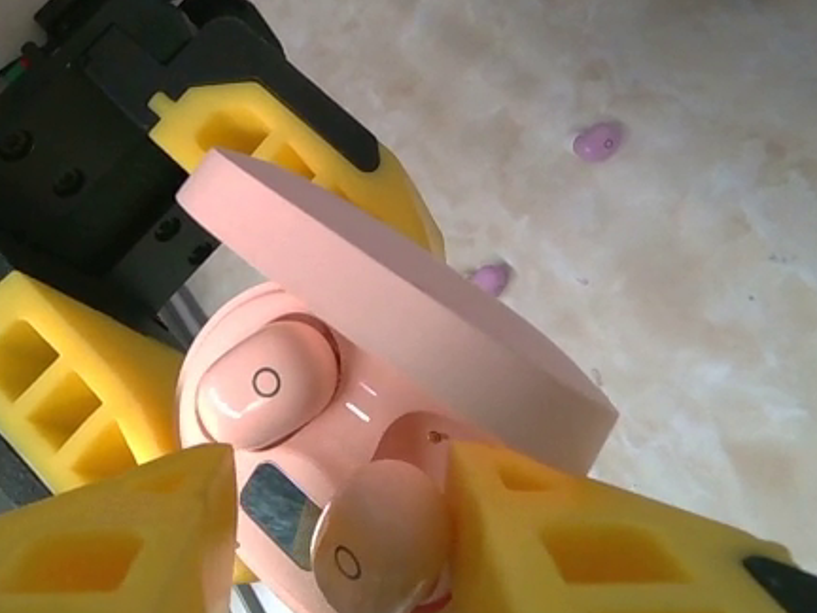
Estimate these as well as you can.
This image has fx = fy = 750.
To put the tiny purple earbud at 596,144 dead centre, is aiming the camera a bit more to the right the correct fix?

Yes.

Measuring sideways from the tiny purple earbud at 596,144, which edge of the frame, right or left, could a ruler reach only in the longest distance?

Left.

